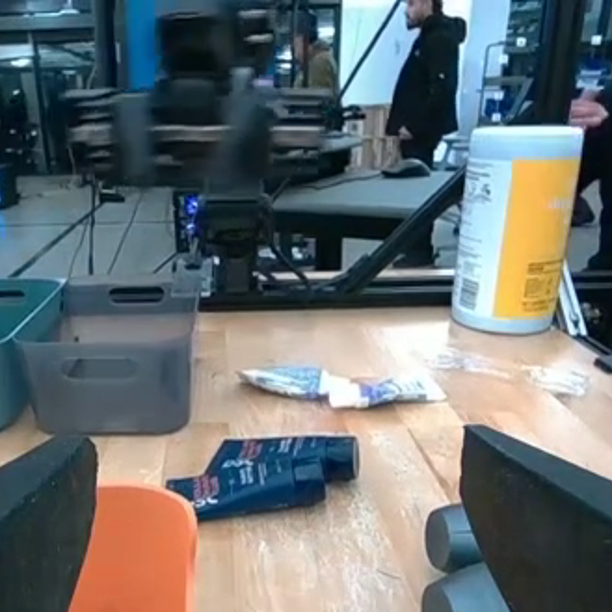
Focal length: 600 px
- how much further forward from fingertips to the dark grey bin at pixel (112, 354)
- 32.1 cm.
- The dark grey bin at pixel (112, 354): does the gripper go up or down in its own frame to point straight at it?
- Down.
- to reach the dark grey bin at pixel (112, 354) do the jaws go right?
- No.
